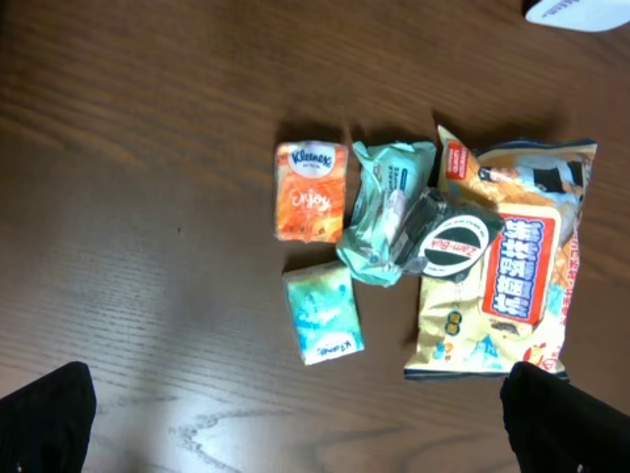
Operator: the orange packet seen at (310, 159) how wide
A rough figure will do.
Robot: 50 mm, roughly.
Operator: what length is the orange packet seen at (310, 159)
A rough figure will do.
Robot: Probably 75 mm.
